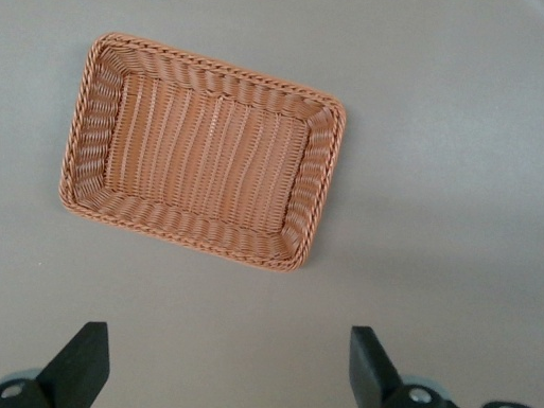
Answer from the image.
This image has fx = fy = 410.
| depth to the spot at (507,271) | 0.638 m |
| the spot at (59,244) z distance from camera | 0.601 m |
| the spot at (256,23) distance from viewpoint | 0.573 m |
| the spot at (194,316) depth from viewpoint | 0.625 m |
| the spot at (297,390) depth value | 0.647 m |
